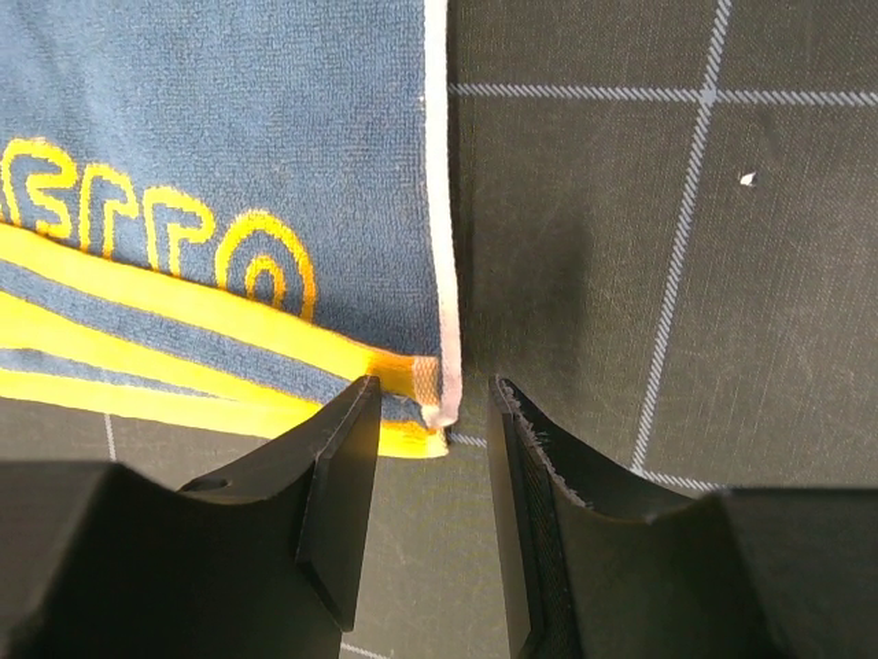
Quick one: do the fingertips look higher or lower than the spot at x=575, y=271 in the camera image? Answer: lower
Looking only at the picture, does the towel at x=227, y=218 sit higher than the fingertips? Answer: yes
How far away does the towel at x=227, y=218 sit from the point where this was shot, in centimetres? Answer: 17.2
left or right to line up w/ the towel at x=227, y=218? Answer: left
